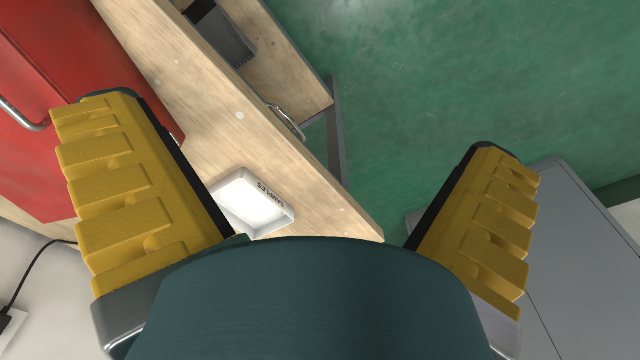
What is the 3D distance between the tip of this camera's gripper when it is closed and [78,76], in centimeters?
37.2

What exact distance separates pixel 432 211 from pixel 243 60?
108.2 cm

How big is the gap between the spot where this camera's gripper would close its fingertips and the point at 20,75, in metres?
0.361

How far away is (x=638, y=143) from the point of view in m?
1.631

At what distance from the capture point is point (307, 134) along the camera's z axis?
5.135ft

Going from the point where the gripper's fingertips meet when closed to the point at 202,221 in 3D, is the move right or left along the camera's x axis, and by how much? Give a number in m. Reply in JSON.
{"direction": "left", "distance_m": 0.023}

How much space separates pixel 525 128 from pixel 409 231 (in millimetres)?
836

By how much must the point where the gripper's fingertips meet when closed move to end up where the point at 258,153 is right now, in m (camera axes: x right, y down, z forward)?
(-0.110, -0.037, 0.450)

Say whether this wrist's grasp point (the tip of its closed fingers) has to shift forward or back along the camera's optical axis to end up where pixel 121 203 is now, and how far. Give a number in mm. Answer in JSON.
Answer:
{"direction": "back", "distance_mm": 50}

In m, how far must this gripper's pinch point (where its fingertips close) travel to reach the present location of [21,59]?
0.349

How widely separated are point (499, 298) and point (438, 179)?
73.00 inches

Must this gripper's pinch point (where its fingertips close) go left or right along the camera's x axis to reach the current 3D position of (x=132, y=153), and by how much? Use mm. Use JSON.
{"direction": "left", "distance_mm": 44}

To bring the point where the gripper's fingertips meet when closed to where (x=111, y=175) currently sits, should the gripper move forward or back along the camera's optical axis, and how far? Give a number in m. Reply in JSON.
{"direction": "back", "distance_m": 0.048}

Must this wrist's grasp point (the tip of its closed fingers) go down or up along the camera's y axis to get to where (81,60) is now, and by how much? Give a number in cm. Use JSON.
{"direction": "up", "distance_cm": 12.7}

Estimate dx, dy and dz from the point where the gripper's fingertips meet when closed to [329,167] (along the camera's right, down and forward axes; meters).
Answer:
(0.032, -0.026, 0.820)

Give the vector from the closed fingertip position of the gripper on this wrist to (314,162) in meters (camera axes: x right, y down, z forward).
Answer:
(-0.008, -0.023, 0.490)

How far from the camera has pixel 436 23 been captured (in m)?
1.203

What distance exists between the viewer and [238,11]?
942 mm

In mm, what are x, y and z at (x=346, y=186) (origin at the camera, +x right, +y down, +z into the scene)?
(75, 18, 878)

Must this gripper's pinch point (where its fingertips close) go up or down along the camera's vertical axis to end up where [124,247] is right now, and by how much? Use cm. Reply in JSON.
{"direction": "down", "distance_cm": 2.5}
